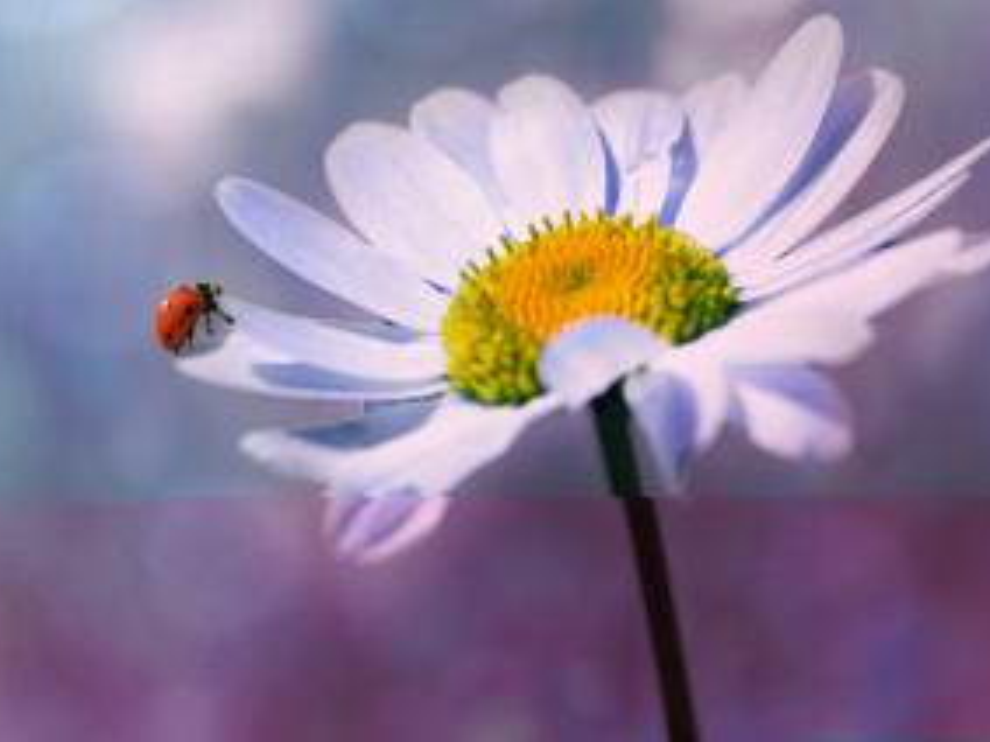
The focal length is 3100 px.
(1) how big is the white petal at pixel (397,446) lengthwise
Solution: 1.6 cm.
(2) I'd like the real length of the yellow disc floret, please.
Solution: 1.6 cm.
(3) Estimate depth: the yellow disc floret.
[A] 28.4 cm [B] 79.2 cm [C] 47.4 cm [D] 17.0 cm
Solution: [D] 17.0 cm
